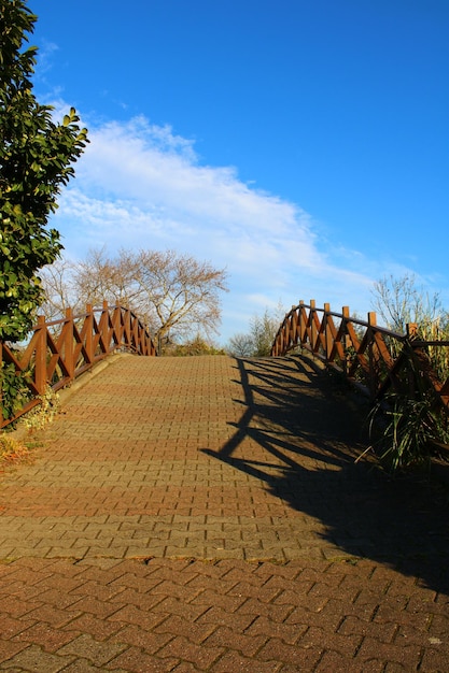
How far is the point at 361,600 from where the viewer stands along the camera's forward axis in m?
3.21

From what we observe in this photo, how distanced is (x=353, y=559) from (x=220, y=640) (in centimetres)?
126

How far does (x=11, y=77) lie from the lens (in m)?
6.16

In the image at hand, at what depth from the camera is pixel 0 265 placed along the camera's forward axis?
616cm

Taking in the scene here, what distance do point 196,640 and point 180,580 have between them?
0.68m

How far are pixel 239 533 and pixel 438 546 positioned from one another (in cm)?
135

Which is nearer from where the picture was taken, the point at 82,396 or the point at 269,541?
the point at 269,541

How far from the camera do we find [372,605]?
315cm

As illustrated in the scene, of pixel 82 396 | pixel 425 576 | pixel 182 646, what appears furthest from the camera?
pixel 82 396

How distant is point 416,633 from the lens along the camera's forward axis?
2859 mm

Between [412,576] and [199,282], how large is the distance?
28298 millimetres

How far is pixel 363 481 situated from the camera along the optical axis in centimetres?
549

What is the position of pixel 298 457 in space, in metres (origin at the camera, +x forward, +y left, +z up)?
(6.25, -0.78, -1.27)

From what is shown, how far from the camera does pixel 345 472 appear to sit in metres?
5.77

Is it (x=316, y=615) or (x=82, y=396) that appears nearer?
(x=316, y=615)

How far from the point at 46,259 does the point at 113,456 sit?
2.32 m

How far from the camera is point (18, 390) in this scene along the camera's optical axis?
22.2ft

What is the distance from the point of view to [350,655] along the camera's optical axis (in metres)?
2.69

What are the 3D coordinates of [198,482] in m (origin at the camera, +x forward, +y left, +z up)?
(5.46, 0.24, -1.34)

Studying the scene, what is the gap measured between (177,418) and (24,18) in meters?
4.91

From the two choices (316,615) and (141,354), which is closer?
(316,615)

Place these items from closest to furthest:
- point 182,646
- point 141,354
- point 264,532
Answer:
point 182,646 < point 264,532 < point 141,354

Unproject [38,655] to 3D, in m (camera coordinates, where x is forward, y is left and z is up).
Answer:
(2.69, 0.84, -1.44)
